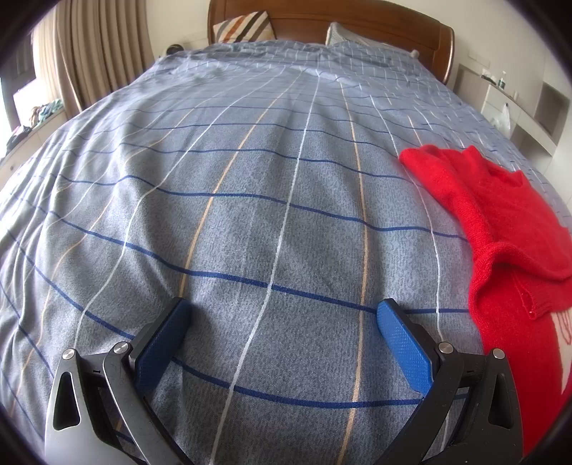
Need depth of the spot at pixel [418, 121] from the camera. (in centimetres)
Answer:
25.3
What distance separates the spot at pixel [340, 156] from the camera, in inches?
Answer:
6.3
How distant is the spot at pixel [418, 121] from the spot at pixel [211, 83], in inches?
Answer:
14.9
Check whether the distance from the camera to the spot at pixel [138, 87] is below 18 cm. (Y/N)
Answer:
N
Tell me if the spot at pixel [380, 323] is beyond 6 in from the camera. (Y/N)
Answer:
N
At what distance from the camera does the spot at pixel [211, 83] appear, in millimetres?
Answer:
340
